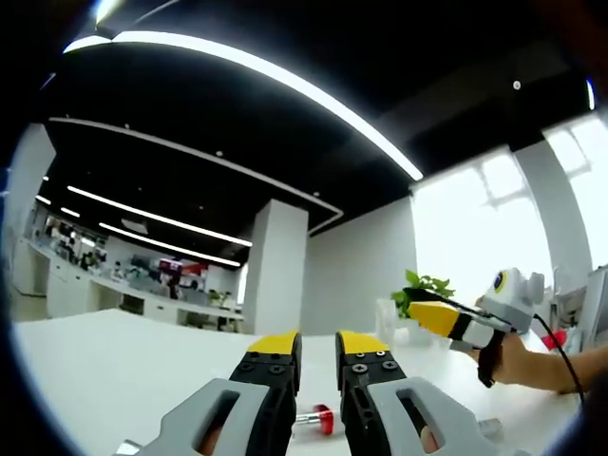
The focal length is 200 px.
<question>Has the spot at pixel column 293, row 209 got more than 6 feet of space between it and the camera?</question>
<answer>yes</answer>
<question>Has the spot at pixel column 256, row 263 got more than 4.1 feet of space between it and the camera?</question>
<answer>yes</answer>
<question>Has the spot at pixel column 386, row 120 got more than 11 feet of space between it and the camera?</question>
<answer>no</answer>
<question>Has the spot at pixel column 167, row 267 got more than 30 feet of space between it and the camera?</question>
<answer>no</answer>
